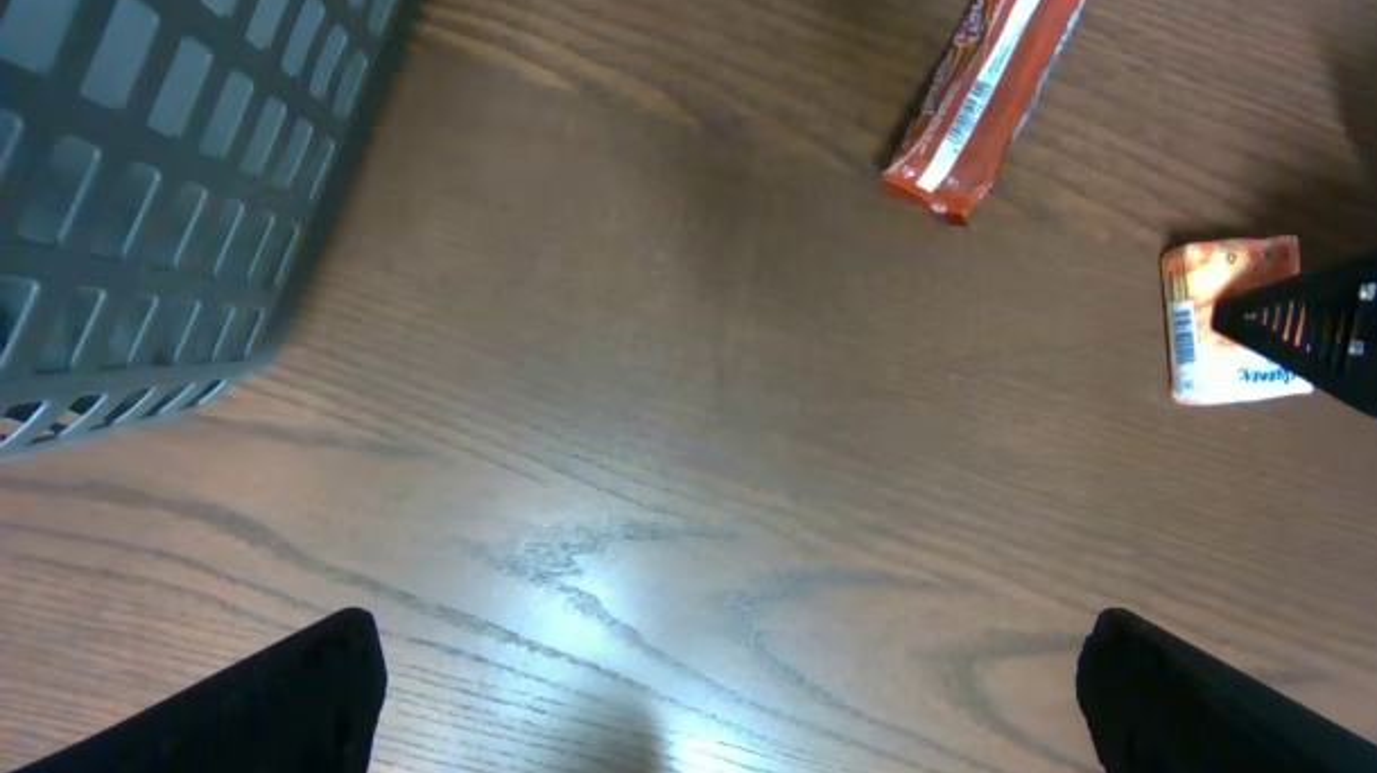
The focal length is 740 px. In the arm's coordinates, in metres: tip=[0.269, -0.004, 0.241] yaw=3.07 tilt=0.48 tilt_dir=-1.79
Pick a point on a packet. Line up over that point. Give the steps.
Packet: pixel (1222, 355)
Going straight down, the gripper lands at: (684, 469)
Gap right in the image ≈ 0.248 m
Gap up in the image ≈ 0.055 m
Image right, in the arm's axes = (cos(yaw), sin(yaw)) = (cos(3.07), sin(3.07)) = (-0.997, 0.072)
Image up, in the arm's axes = (-sin(yaw), cos(yaw)) = (-0.072, -0.997)
Move = gap right × image right + gap up × image up = 0.248 × (-0.997, 0.072) + 0.055 × (-0.072, -0.997) = (-0.251, -0.037) m
New position = tip + move = (0.269, -0.004) + (-0.251, -0.037) = (0.018, -0.041) m
Length of the move = √((-0.251)² + (-0.037)²) = 0.254 m
Already lined up (within 0.02 m)? 0.254 ≥ 0.02, so no
